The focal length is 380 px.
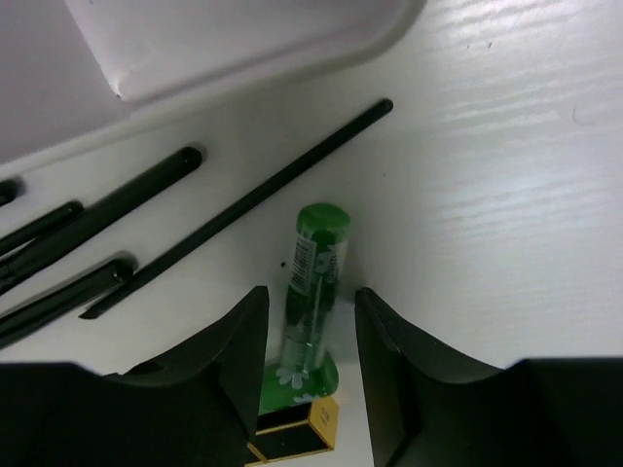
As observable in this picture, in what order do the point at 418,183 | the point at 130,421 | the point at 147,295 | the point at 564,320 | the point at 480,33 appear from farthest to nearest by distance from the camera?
the point at 147,295 > the point at 564,320 > the point at 418,183 > the point at 480,33 > the point at 130,421

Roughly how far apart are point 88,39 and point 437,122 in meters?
0.11

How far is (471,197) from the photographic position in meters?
0.13

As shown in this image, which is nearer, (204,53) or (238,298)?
(204,53)

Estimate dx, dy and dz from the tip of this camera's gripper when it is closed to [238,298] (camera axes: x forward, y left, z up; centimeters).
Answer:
(1.2, 3.1, -0.4)

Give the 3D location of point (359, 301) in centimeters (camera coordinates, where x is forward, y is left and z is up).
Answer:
(13.1, -1.4, -2.1)

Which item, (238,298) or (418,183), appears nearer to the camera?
(418,183)

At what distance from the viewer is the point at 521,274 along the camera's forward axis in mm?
138

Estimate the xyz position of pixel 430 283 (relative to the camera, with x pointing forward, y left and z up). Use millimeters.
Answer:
(145, -42, -17)

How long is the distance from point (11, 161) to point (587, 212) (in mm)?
204

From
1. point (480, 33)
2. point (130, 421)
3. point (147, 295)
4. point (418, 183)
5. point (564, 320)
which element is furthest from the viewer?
point (147, 295)

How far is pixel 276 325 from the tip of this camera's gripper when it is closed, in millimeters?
28

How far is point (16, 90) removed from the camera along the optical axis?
127 millimetres

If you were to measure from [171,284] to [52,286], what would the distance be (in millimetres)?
59

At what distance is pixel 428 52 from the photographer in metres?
0.11

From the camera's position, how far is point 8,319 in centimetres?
17.6

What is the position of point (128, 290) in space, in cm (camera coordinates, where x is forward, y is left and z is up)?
(16.2, 8.0, -2.2)

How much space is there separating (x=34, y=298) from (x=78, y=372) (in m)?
0.18

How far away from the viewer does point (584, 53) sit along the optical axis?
10.1cm

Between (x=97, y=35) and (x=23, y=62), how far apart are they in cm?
3.1

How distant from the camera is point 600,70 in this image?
0.338ft

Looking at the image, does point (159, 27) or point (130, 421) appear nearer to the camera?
point (130, 421)

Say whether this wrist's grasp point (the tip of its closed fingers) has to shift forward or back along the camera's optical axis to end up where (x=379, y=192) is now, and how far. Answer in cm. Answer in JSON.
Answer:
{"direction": "back", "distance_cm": 2.0}

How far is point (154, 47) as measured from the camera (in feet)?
0.37

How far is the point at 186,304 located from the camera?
166 mm

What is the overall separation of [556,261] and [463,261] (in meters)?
0.03

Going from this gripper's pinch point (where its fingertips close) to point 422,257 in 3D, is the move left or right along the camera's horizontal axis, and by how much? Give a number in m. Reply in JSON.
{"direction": "right", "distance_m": 0.041}
